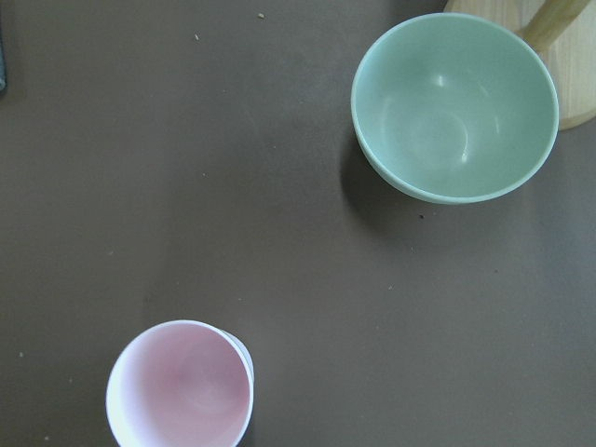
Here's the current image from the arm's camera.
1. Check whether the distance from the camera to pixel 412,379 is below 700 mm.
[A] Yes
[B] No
A
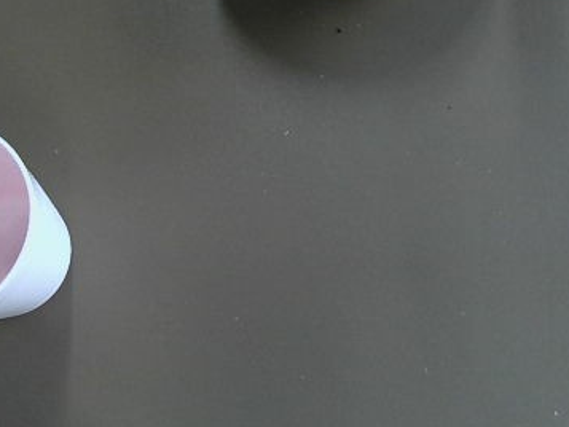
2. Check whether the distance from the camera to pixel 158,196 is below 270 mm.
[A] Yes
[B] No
B
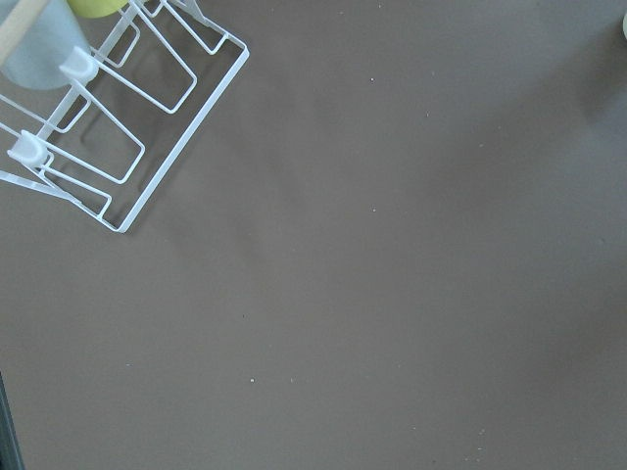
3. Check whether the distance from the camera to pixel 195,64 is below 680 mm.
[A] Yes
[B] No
A
